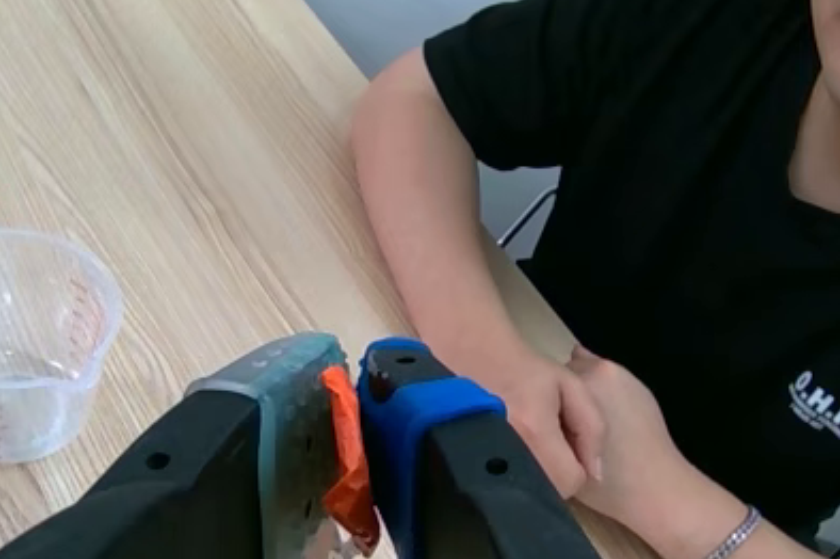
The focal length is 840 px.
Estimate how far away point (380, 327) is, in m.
0.572
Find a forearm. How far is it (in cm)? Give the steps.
Location: (412, 156)
Edge pixels: (373, 226), (478, 196)
Size in the image = √((478 - 373)² + (226 - 196)²) = 109 px
Physical size ≈ 7.8 cm
Depth = focal length × physical size / size in the image = 840 × 7.8 / 109 = 60.1 cm
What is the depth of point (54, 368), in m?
0.452
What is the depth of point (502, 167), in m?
0.672
